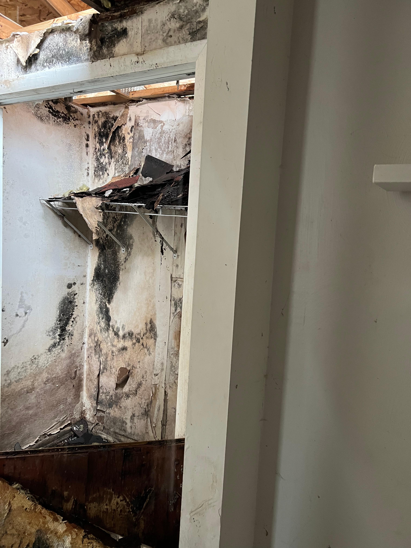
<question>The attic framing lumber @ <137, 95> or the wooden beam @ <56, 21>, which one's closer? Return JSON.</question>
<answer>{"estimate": "wooden beam"}</answer>
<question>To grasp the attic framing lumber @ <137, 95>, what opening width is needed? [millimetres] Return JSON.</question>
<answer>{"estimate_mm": 75}</answer>
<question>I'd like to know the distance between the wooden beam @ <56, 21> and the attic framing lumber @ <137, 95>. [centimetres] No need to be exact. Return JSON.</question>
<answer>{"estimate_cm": 91}</answer>
